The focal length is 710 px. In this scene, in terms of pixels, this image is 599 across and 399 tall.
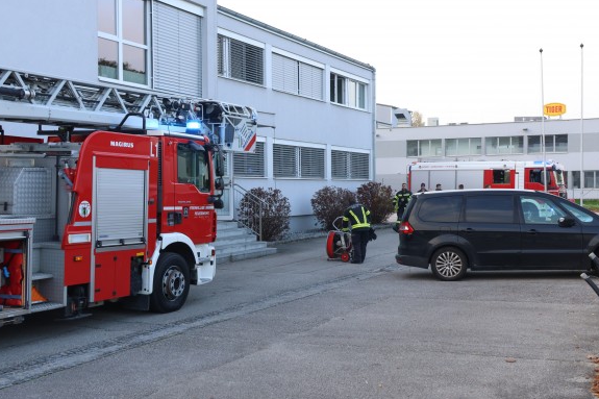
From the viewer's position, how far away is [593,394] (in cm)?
617

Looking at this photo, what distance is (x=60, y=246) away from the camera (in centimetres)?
868

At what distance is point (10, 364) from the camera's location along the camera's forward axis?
7.72 metres

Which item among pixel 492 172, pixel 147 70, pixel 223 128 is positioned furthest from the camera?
pixel 492 172

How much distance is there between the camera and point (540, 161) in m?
31.5

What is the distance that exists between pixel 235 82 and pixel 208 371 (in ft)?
52.8

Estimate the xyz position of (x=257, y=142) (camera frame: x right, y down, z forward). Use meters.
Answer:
(-1.37, -1.89, 23.46)

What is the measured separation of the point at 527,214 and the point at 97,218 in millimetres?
8158

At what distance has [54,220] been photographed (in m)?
9.01

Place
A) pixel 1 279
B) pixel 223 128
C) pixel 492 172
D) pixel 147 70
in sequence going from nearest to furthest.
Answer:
pixel 1 279, pixel 223 128, pixel 147 70, pixel 492 172

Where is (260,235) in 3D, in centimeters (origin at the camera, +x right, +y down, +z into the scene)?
(-111, 105, 2044)

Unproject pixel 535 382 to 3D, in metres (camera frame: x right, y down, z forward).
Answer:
(2.18, 1.69, 6.55)

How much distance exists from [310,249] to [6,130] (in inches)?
395

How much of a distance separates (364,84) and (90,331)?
80.8 feet

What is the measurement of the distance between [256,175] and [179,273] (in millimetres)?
12711

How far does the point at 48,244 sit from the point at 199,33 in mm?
12376

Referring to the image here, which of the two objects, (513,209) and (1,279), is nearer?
(1,279)

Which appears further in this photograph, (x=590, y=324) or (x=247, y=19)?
(x=247, y=19)

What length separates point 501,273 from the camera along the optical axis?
574 inches

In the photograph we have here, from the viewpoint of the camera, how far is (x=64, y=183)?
8991mm

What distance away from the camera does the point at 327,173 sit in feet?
92.9

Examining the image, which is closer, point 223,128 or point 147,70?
point 223,128

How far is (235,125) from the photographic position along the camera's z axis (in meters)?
13.4
